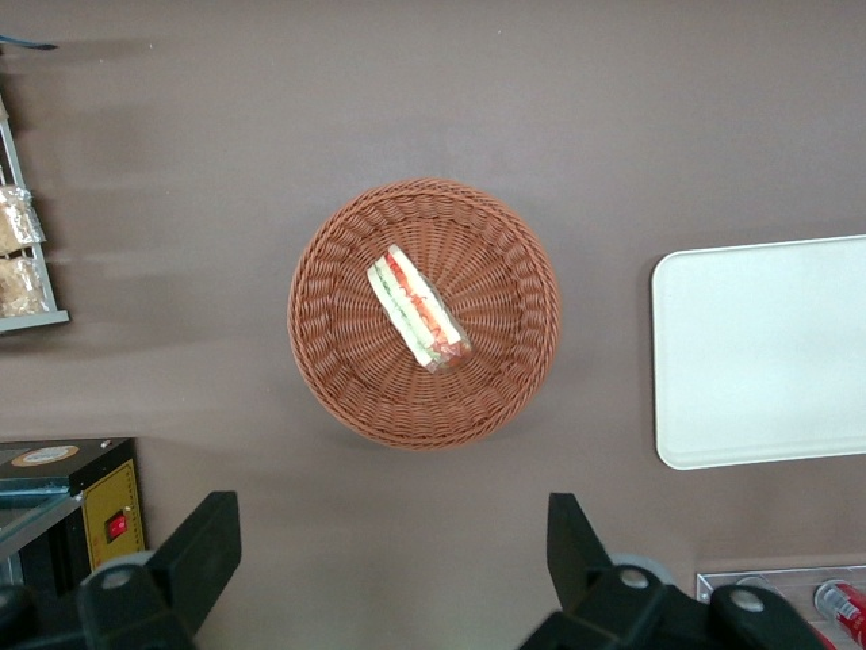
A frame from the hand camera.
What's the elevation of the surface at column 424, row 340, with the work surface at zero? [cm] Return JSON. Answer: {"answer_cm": 12.0}
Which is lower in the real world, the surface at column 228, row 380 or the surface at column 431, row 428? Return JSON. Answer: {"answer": "surface at column 228, row 380"}
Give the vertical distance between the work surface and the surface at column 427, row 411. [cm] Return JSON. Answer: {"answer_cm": 1.9}
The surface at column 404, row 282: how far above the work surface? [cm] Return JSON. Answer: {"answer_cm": 7.3}
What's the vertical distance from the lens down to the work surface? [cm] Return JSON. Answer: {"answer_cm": 61.9}
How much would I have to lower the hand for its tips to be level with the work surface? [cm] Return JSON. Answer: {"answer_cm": 46.4}
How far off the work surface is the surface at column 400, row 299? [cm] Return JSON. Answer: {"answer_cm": 8.2}
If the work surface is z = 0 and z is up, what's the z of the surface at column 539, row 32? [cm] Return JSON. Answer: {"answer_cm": 0.0}
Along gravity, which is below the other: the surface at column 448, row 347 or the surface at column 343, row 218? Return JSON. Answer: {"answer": "surface at column 343, row 218"}
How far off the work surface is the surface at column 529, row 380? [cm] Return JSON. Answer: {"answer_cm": 4.9}
